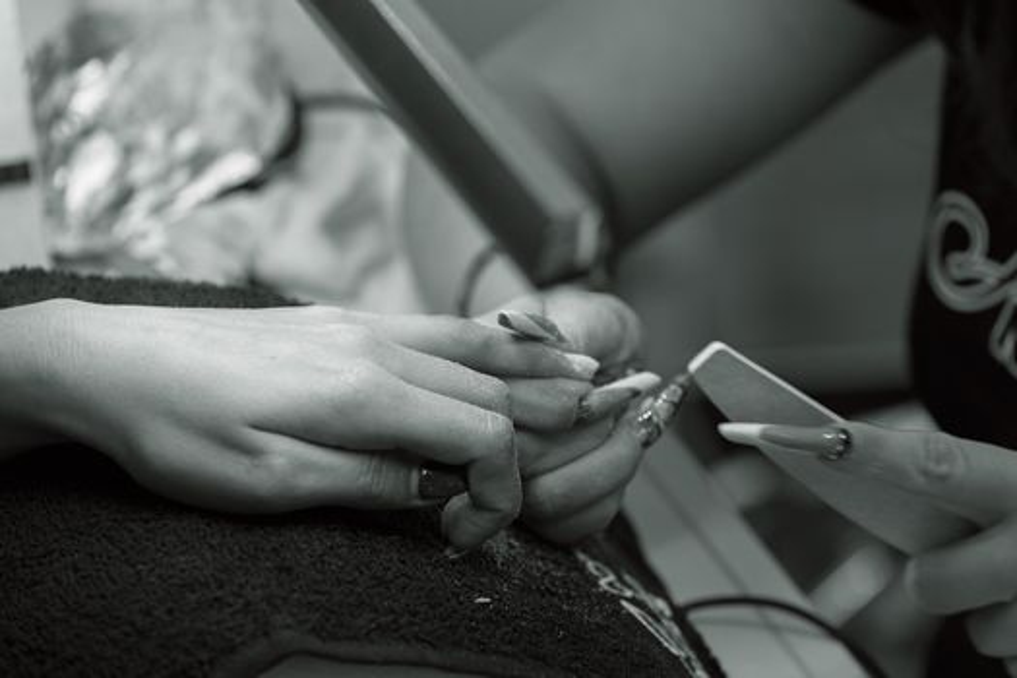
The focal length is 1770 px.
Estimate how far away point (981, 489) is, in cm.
56.9
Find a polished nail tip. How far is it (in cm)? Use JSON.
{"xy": [531, 326], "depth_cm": 52.9}
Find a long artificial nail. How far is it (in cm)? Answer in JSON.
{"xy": [793, 438], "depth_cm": 53.6}
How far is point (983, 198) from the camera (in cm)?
74.7
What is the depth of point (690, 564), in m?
0.722
